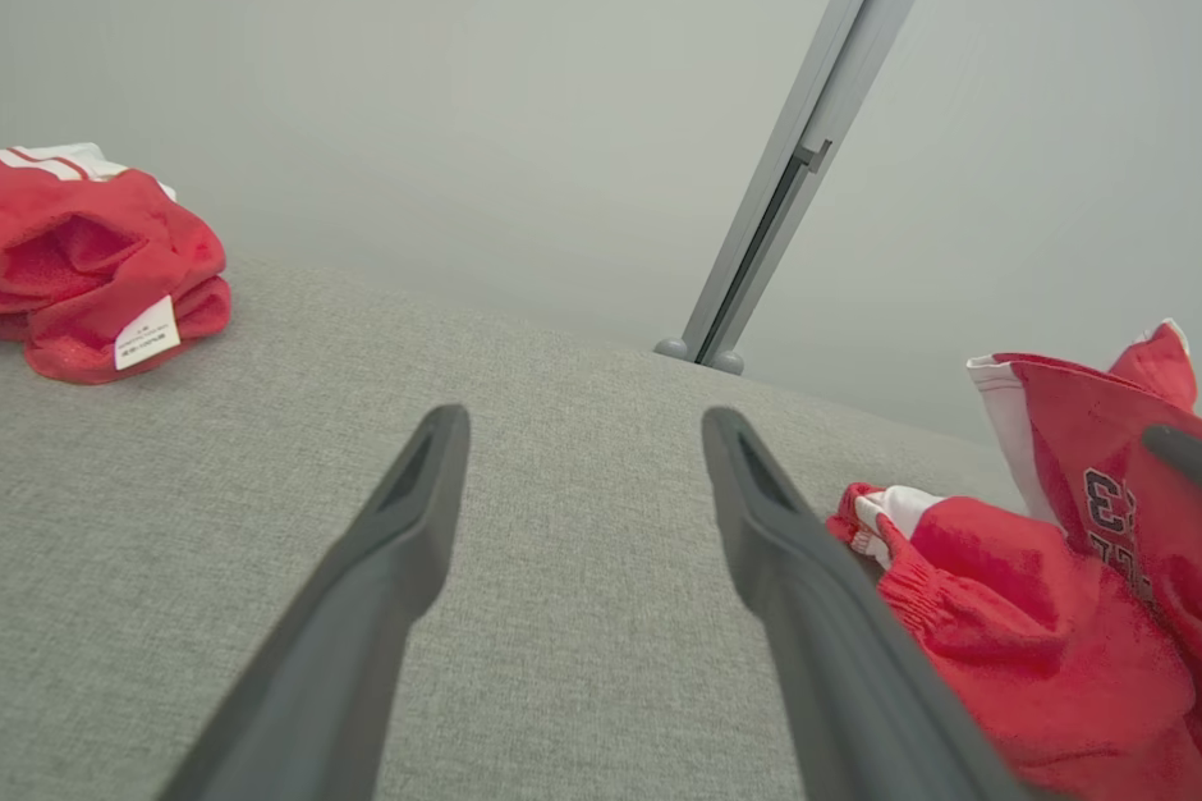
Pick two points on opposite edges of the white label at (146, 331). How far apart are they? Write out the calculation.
Real size ≈ 2.6 cm
Edge pixels: (115, 346), (174, 319)
Size in pixels = √((174 - 115)² + (346 - 319)²) = 65 px
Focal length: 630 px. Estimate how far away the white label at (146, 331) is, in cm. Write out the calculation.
Depth = focal length × real size / size in pixels = 630 × 2.6 / 65 = 25.2 cm
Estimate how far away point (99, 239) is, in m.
0.264
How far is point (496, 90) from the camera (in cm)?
60.0
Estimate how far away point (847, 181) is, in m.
0.660
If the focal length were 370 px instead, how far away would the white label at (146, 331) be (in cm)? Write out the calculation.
Depth = focal length × real size / size in pixels = 370 × 2.6 / 65 = 14.8 cm
